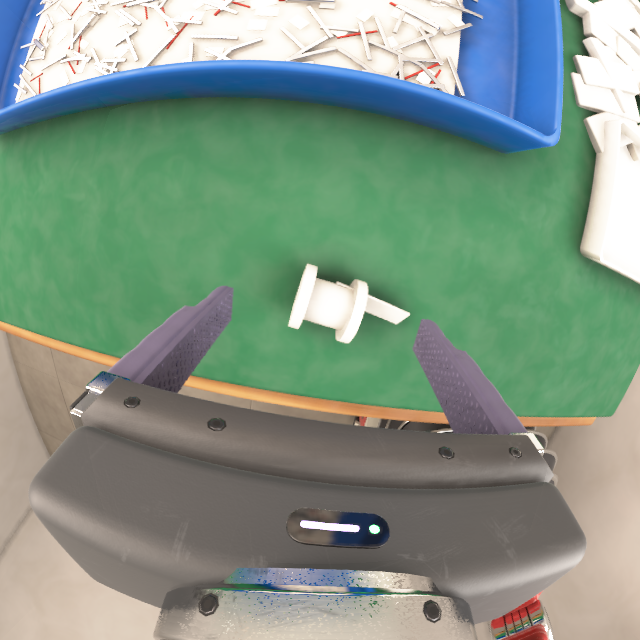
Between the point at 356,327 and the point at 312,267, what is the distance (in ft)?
0.234

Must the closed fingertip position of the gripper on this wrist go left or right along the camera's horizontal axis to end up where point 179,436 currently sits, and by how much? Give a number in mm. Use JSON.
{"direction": "left", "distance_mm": 36}

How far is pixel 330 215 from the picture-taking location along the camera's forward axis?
312 mm

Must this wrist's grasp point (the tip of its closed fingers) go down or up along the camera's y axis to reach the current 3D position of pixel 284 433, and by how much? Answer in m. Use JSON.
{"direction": "down", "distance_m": 0.028}

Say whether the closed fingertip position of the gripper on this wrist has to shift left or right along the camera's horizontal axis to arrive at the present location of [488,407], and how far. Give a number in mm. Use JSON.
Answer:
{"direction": "right", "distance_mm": 66}

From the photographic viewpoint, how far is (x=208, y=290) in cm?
34.5

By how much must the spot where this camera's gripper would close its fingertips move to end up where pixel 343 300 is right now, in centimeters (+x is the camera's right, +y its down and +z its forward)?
(1.8, -1.8, 8.8)

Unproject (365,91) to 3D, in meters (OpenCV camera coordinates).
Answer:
(0.038, -0.190, 0.208)

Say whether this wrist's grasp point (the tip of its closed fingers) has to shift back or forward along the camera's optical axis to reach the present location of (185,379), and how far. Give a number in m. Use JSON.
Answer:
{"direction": "back", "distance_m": 0.073}

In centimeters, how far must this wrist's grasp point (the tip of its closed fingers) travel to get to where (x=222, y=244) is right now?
18.2

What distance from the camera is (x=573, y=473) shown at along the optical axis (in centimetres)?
112.2

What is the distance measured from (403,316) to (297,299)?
0.123m

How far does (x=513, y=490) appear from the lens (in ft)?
0.190

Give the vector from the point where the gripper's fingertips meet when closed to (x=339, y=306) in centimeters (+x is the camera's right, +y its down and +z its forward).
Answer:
(1.4, -1.2, 8.7)

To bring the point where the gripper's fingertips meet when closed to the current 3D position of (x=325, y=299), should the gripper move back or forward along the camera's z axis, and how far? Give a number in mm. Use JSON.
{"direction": "forward", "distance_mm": 85}

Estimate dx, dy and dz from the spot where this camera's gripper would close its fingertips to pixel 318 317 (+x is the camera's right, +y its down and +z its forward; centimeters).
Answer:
(-0.6, -0.2, 9.1)

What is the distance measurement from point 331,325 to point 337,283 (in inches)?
1.66

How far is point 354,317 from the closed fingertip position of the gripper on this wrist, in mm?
83

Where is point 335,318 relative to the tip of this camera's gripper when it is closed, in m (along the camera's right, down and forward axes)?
(0.011, -0.001, 0.090)

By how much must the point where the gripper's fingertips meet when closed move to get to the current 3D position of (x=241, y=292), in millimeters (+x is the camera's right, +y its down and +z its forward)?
(-94, -31, 137)
